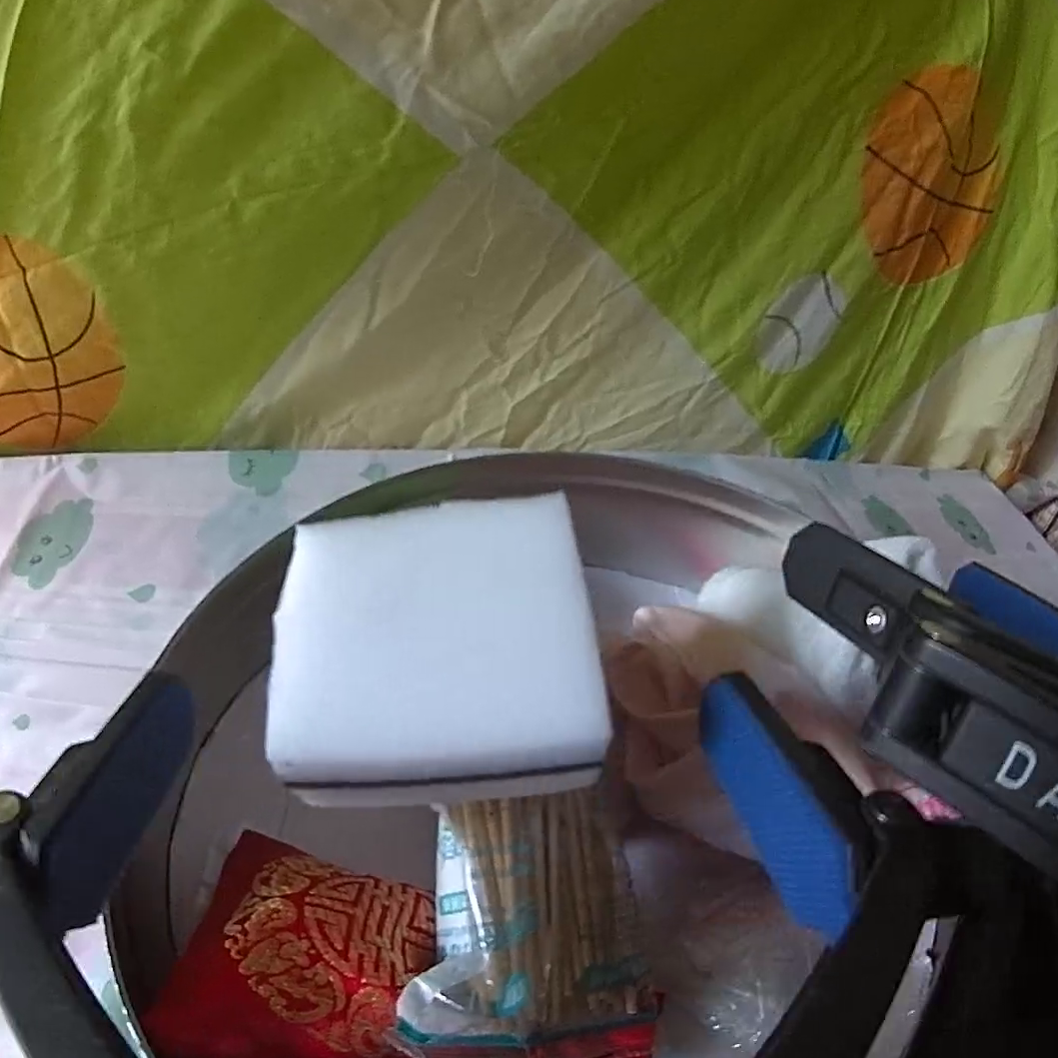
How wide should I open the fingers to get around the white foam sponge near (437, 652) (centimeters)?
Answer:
6 cm
